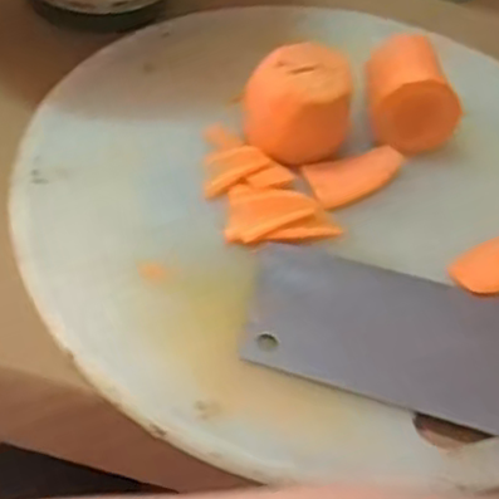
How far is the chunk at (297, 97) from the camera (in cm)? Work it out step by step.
Endpoints: (297, 42), (297, 168)
Physical span ~ 7.1 cm
Span in pixels = 168 - 42 = 126 px
Focal length ~ 810 px
Depth = focal length * physical span / span in pixels = 810 * 7.1 / 126 = 45.6 cm
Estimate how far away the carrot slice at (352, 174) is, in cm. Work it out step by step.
Endpoints: (310, 189), (405, 162)
Physical span ~ 5.6 cm
Span in pixels = sqrt((405 - 310)**2 + (189 - 162)**2) = 99 px
Depth = focal length * physical span / span in pixels = 810 * 5.6 / 99 = 45.8 cm
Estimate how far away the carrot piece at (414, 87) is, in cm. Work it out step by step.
Endpoints: (412, 32), (412, 157)
Physical span ~ 7.2 cm
Span in pixels = 157 - 32 = 125 px
Depth = focal length * physical span / span in pixels = 810 * 7.2 / 125 = 46.7 cm
